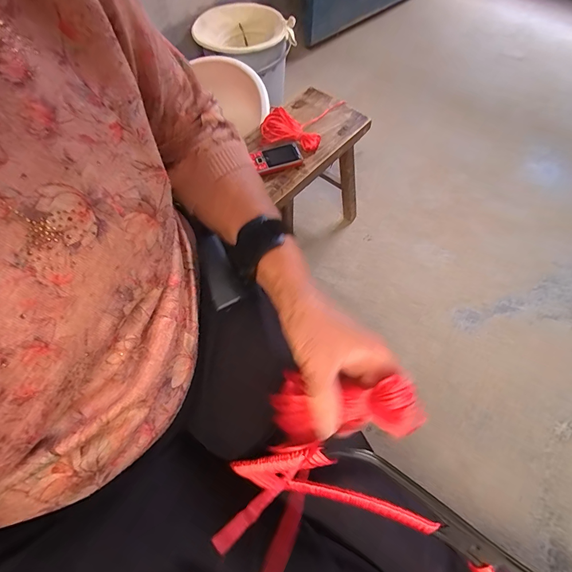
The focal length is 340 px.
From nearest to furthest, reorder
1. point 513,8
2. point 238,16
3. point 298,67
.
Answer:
1. point 238,16
2. point 298,67
3. point 513,8

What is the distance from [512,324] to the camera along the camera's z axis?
0.883m

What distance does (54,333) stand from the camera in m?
0.193

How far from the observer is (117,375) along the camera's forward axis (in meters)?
0.244

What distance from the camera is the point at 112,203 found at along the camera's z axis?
0.208 m

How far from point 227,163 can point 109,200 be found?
0.493 feet

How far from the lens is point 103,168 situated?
0.205 meters

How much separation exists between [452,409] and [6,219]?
0.866m

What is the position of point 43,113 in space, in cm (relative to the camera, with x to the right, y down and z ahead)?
(-12.7, -9.0, 17.7)

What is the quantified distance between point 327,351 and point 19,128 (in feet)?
0.767

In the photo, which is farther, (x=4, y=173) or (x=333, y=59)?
(x=333, y=59)

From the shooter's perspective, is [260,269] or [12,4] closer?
[12,4]

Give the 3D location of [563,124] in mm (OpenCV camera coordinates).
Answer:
(1119, -654, 1368)

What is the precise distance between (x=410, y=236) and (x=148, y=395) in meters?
0.945

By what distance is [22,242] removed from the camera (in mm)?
176

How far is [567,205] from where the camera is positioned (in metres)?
1.088

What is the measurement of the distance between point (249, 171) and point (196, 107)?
2.89 inches

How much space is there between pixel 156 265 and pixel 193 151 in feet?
0.451

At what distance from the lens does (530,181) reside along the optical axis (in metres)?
1.140

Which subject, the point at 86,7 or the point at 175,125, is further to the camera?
the point at 175,125

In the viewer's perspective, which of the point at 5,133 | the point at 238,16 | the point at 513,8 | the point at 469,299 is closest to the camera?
the point at 5,133

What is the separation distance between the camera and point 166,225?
0.250 metres

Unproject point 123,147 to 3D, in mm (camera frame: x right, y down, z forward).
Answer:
(-102, -88, 213)
